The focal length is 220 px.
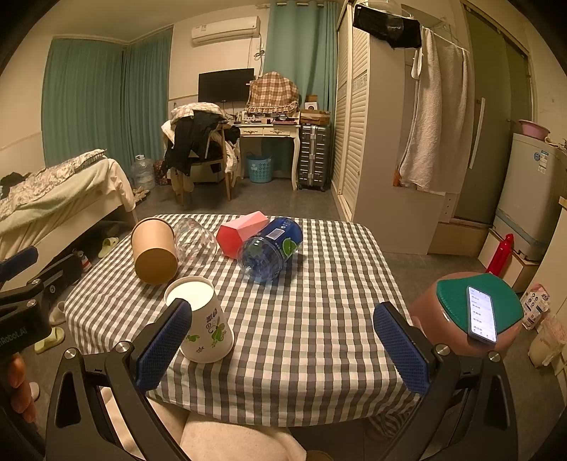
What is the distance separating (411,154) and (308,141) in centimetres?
130.1

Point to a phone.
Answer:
(482, 319)

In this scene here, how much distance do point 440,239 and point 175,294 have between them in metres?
1.64

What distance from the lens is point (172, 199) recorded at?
2071 mm

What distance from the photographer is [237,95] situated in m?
2.24

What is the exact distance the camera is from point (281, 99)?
2132mm

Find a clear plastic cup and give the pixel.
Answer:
[194,244]

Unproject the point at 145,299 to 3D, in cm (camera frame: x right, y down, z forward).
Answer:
(-21.5, 9.5, 28.3)

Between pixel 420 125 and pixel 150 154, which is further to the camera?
pixel 150 154

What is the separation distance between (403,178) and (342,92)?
4.528ft

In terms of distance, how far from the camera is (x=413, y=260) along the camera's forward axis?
1.27 metres

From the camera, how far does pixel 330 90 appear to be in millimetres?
2111

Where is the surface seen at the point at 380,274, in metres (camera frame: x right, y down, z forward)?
(0.170, 0.063, 0.351)

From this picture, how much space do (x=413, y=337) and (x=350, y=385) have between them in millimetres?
170

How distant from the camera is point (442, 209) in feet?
3.80

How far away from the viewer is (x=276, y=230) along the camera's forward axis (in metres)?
0.35

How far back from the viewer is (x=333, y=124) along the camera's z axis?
7.446 feet

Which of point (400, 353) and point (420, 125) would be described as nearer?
point (400, 353)

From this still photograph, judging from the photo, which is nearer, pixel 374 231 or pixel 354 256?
pixel 354 256
